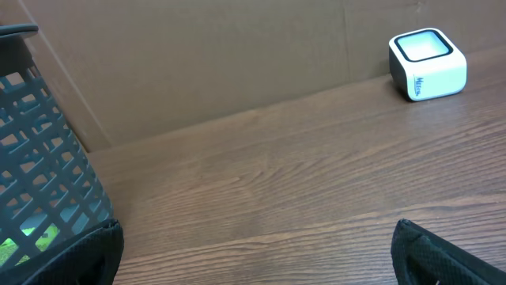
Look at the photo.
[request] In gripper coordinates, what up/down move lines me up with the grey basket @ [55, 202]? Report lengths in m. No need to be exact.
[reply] down by 0.11
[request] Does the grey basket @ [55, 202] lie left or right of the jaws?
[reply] left
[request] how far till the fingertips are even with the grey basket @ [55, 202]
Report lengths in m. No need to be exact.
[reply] 0.15
